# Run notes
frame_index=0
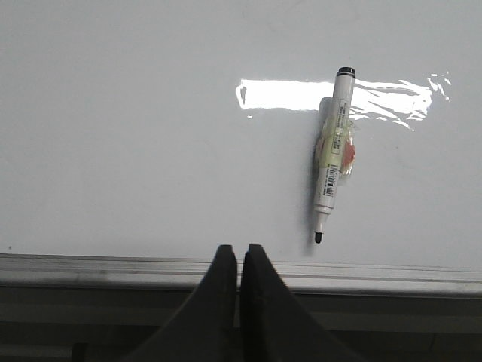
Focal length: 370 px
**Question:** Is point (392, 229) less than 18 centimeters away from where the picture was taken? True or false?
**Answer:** false

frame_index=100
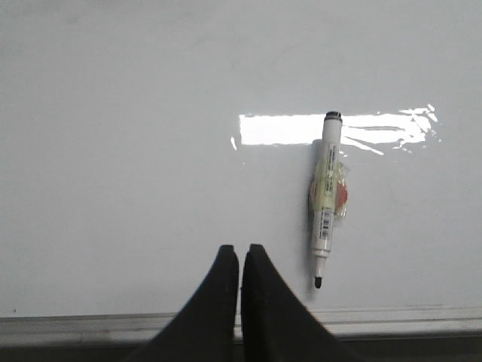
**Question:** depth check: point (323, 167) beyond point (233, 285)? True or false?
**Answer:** true

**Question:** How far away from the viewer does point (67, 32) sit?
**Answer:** around 34.3 centimeters

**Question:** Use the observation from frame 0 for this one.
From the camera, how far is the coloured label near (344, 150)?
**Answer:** around 27.8 centimeters

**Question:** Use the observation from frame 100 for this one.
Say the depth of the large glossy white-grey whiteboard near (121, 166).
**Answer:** around 30.6 centimeters

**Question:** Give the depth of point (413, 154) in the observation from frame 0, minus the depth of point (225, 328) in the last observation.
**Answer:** 23.6 centimeters

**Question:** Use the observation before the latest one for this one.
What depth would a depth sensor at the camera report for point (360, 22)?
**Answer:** around 32.6 centimeters

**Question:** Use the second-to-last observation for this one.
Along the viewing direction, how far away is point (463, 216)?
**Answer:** around 30.3 centimeters

